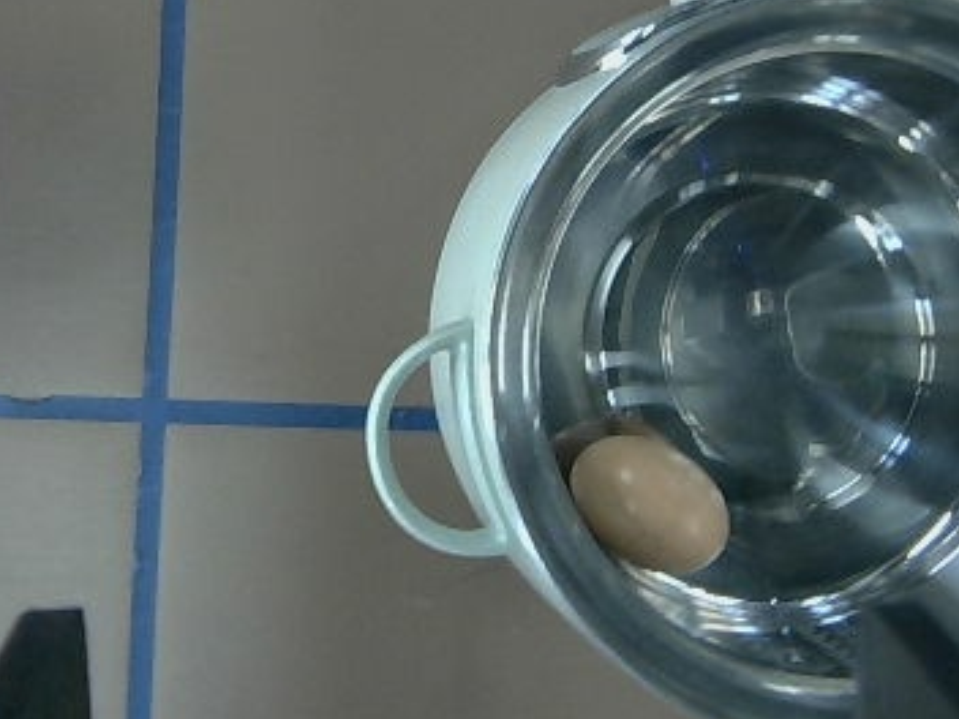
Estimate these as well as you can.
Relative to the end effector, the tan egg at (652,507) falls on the right.
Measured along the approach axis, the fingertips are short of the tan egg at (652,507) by 0.27 m.
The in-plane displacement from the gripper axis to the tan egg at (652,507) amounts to 0.09 m right and 0.08 m down.
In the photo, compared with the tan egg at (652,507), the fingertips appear lower.
